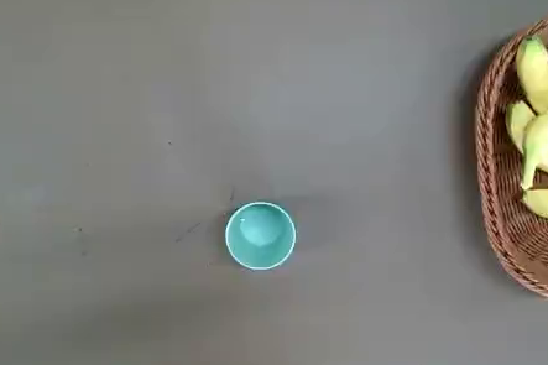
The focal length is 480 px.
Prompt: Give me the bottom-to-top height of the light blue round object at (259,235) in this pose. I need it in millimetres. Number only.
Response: 56

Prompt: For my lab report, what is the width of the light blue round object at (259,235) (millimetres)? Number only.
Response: 90

